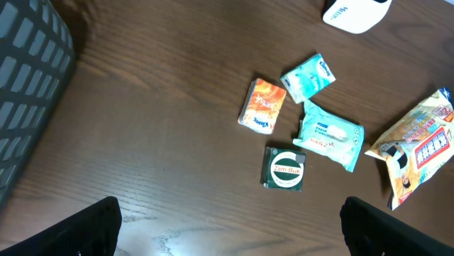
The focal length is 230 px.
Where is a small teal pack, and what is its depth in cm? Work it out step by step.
Pixel: (305, 81)
Edge pixels: (289, 91), (327, 66)
Apparent size = √((327 - 289)² + (91 - 66)²) = 45 px
Physical size ≈ 7.6 cm
Depth = focal length · physical size / apparent size = 230 · 7.6 / 45 = 38.8 cm
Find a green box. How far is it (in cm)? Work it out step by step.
Pixel: (284, 161)
Edge pixels: (262, 166), (304, 172)
Apparent size = √((304 - 262)² + (172 - 166)²) = 42 px
Physical size ≈ 6.6 cm
Depth = focal length · physical size / apparent size = 230 · 6.6 / 42 = 36.1 cm
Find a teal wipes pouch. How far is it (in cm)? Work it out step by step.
Pixel: (331, 136)
Edge pixels: (320, 153), (338, 116)
Apparent size = √((338 - 320)² + (153 - 116)²) = 41 px
Physical size ≈ 6.8 cm
Depth = focal length · physical size / apparent size = 230 · 6.8 / 41 = 38.1 cm
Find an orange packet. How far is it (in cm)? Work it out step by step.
Pixel: (257, 117)
Edge pixels: (253, 129), (270, 83)
Apparent size = √((270 - 253)² + (129 - 83)²) = 49 px
Physical size ≈ 7.5 cm
Depth = focal length · physical size / apparent size = 230 · 7.5 / 49 = 35.2 cm
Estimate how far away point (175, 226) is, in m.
0.34
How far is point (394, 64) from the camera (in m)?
0.44
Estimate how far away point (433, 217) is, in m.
0.46
